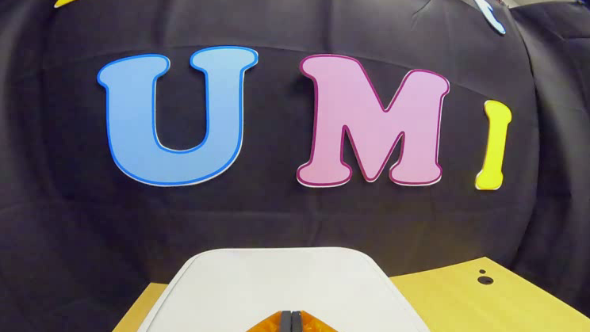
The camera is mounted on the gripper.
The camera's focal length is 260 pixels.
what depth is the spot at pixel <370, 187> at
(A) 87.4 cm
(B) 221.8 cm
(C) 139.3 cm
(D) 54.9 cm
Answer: D
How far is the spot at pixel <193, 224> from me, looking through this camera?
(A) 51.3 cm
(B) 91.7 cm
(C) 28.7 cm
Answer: A
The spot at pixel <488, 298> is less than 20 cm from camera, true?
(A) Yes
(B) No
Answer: B
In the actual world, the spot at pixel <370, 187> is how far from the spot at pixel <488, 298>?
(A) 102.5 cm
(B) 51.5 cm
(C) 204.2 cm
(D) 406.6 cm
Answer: B
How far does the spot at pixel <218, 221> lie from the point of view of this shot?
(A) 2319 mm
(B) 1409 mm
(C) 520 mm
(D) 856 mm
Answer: C
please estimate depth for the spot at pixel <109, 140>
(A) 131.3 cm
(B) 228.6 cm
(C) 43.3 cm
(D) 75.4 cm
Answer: C
